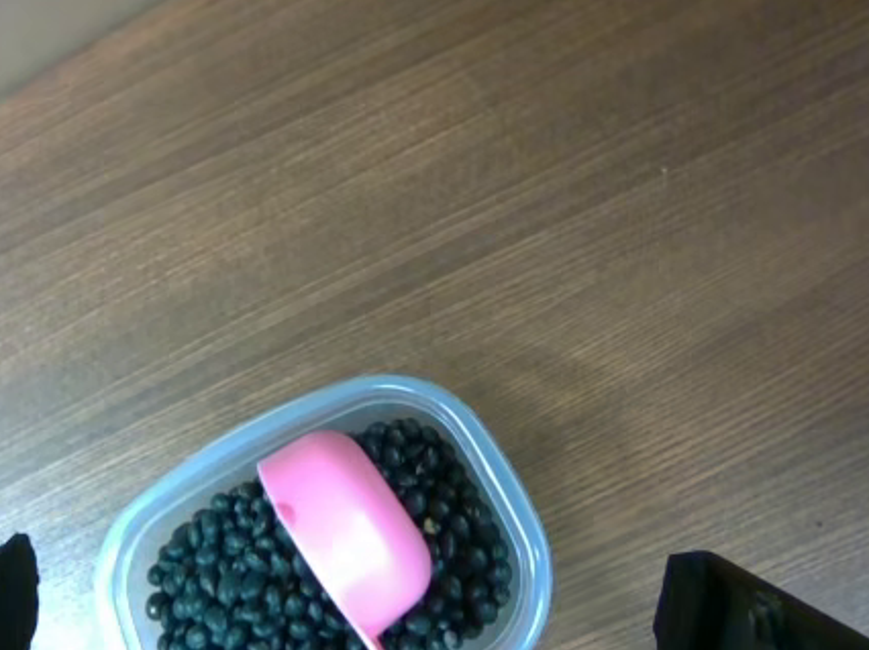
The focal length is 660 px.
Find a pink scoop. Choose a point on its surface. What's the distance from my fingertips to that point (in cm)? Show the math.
Where the fingertips would meet: pixel (357, 581), depth ≈ 9.5 cm
Pink scoop: pixel (358, 540), depth ≈ 21.6 cm
Ahead = object depth - fingertip depth = 21.6 - 9.5 = 12.1 cm
Right of the fingertips ≈ 0.0 cm
Down from the fingertips ≈ 3.1 cm
Straight-line distance = √(ahead² + right² + down²) = √(12.1² + 0.0² + 3.1²) = 12.5 cm
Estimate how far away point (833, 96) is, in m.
0.314
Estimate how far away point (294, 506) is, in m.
0.213
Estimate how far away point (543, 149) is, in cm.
33.5
